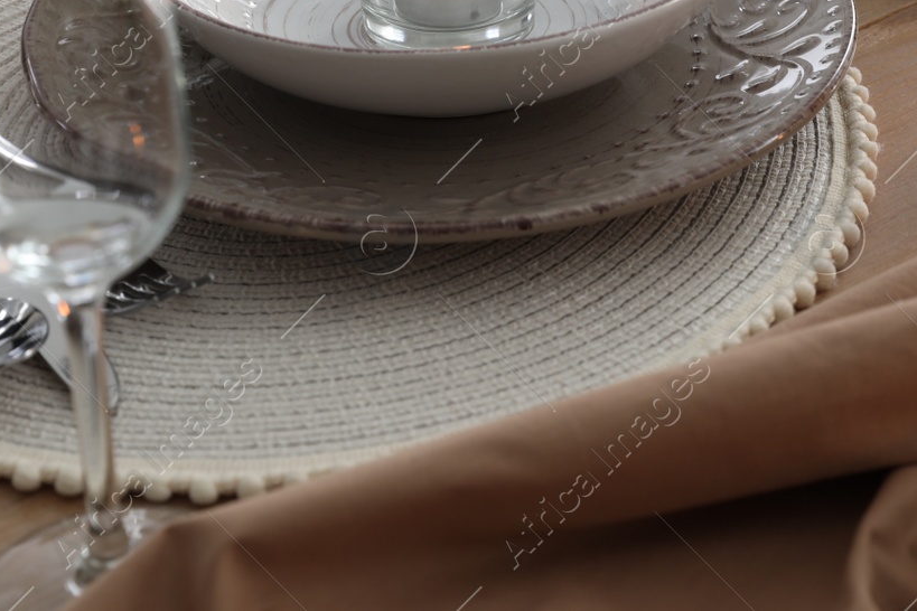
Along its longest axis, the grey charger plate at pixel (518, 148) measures 26 cm.
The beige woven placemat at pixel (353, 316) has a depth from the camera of 79 cm.
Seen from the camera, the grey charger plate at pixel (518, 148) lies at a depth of 84 cm.
